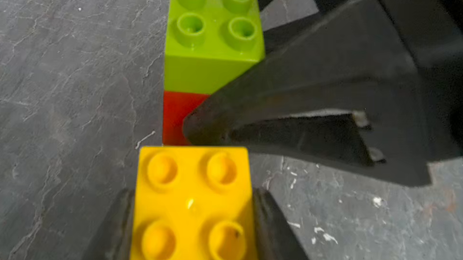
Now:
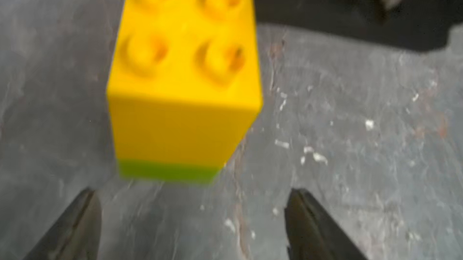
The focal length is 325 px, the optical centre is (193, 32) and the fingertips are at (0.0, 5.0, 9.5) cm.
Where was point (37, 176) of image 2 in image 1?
out of view
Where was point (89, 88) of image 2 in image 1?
[117, 173]
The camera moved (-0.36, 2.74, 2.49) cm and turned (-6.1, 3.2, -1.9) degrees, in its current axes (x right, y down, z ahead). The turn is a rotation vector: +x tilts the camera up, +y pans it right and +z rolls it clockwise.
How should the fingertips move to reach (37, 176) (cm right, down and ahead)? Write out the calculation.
Same point in image 1: out of view, so can't triangulate
Depth by eye ≈ 14.1 cm
Right of the camera ≈ -6.8 cm
Down from the camera ≈ 5.9 cm
Offset = (right, down, depth) − fingertips = (-6.8, 5.9, 14.1) − (0.0, 5.0, 9.5) = (-6.8, 0.9, 4.6) cm
Between the fingers? no
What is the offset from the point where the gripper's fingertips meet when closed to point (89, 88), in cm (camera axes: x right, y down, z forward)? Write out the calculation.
Same point in image 1: (117, 173)
Lens distortion: small, but non-square pixels can throw off triangulation
Depth by eye ≈ 16.7 cm
Right of the camera ≈ -5.3 cm
Down from the camera ≈ 2.7 cm
Offset = (right, down, depth) − fingertips = (-5.3, 2.7, 16.7) − (0.0, 5.0, 9.5) = (-5.3, -2.3, 7.2) cm
Between the fingers? no
